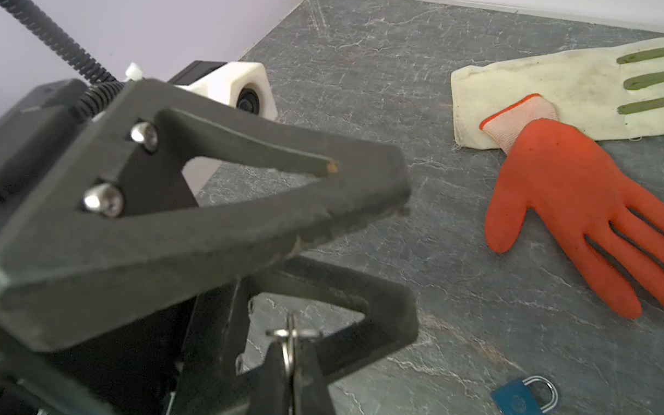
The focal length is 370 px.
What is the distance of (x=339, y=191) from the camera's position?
79 millimetres

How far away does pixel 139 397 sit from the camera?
0.321 feet

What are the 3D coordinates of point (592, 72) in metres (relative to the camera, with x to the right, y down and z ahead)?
(0.284, -0.143, 0.427)

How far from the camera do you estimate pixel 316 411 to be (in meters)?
0.075

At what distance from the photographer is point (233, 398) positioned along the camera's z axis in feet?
0.254

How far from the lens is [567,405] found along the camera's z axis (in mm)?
306

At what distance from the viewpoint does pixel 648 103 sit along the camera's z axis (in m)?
0.393

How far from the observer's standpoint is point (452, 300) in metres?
0.360

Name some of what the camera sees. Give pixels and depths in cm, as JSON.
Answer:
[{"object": "blue padlock", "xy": [524, 401], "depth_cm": 30.3}, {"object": "key", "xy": [291, 335], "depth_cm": 9.6}]

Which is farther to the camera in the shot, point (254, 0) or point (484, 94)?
point (254, 0)

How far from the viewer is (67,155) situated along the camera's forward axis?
0.242 feet

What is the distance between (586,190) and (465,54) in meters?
0.249

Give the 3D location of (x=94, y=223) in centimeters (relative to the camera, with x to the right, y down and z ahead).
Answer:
(-4.4, 0.3, 6.4)

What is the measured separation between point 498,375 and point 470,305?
0.171 ft

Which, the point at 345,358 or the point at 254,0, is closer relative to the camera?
the point at 345,358

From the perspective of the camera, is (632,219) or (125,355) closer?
(125,355)

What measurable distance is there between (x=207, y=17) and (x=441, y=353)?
64.0cm

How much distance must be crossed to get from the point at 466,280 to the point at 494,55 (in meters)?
0.304
